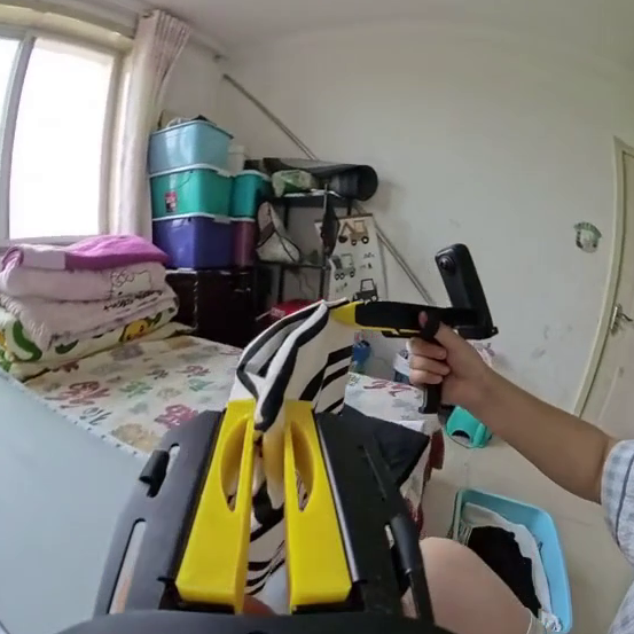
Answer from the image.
Input: How much distance separates the camera from point x=211, y=273? Answer in a sentence.
Output: The camera is separated from point x=211, y=273 by 2.18 metres.
Input: depth of point x=157, y=151 relative to point x=411, y=414, how much more
Answer in a sentence.
Output: The depth gap between point x=411, y=414 and the farther point x=157, y=151 is 0.92 metres.
Input: Depth reading at point x=151, y=166? Answer in a sentence.
Output: In camera coordinates, point x=151, y=166 has a depth of 2.12 metres.
Input: How far is point x=157, y=151 located from point x=184, y=260? Answer in a sentence.
Output: Point x=157, y=151 and point x=184, y=260 sit about 0.89 metres from each other.
Input: What distance is point x=184, y=260 from the camera at? Answer in a sentence.
Output: Point x=184, y=260 sits 2.12 metres from the camera.
Input: Compare point x=17, y=509 with point x=37, y=311: which one is closer to the camera? Answer in a sentence.
Output: The nearer to the camera, of point x=17, y=509 and point x=37, y=311, is point x=17, y=509.
